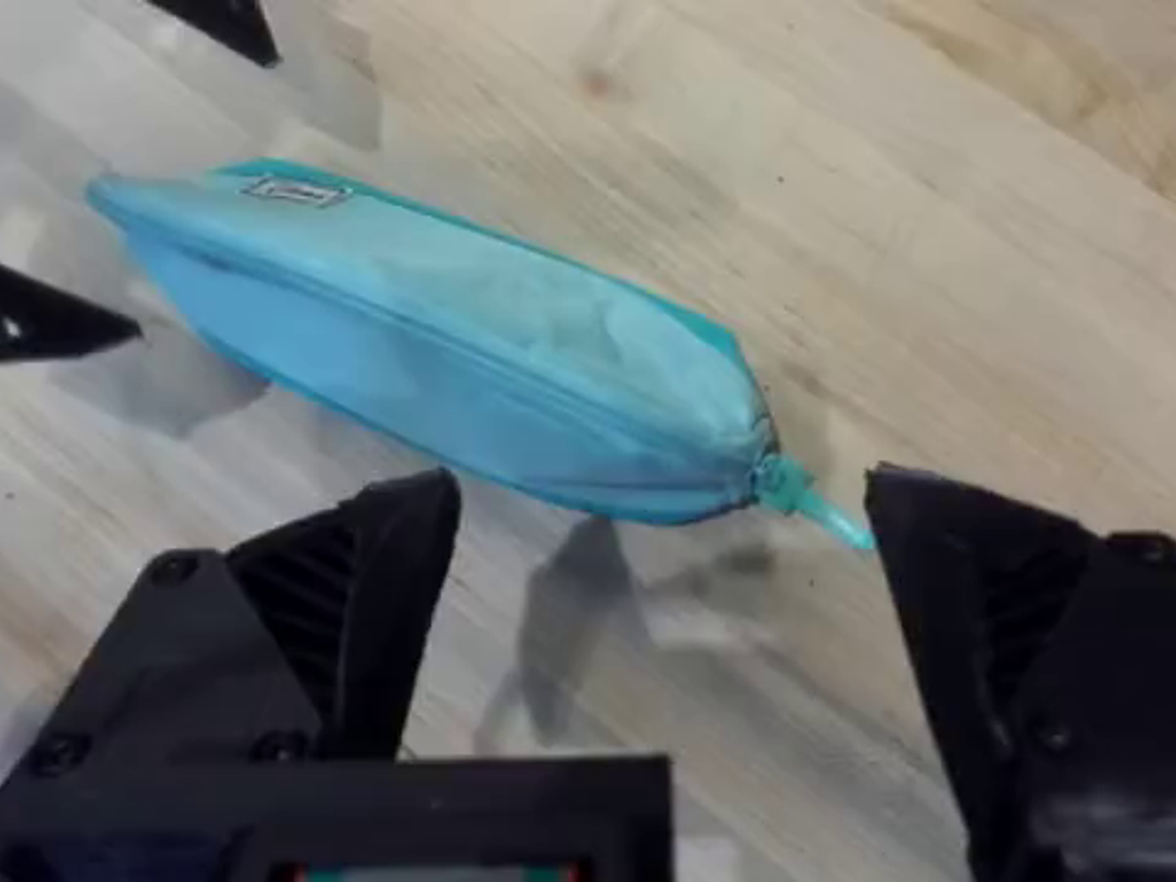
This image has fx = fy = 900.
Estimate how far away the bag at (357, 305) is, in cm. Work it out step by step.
Real size ≈ 25.4 cm
Endpoints: (95, 207), (809, 475)
Size in pixels = √((809 - 95)² + (475 - 207)²) = 763 px
Distance from the camera = focal length · real size / size in pixels = 900 · 25.4 / 763 = 30.0 cm
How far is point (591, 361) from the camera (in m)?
0.28
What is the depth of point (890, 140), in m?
0.34
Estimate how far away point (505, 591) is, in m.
0.34
